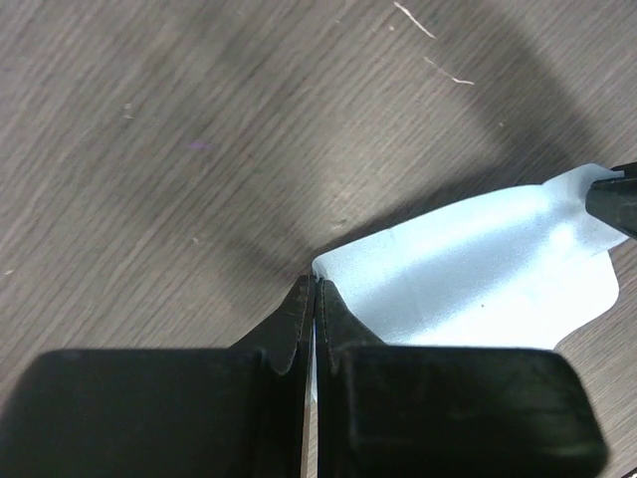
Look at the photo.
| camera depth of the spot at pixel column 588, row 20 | 5.3 inches |
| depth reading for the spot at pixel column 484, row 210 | 5.8 inches |
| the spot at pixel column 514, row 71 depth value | 5.4 inches |
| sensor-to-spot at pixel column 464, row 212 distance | 5.8 inches |
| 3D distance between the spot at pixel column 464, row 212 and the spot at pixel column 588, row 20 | 3.0 inches |
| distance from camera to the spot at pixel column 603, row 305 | 6.8 inches |
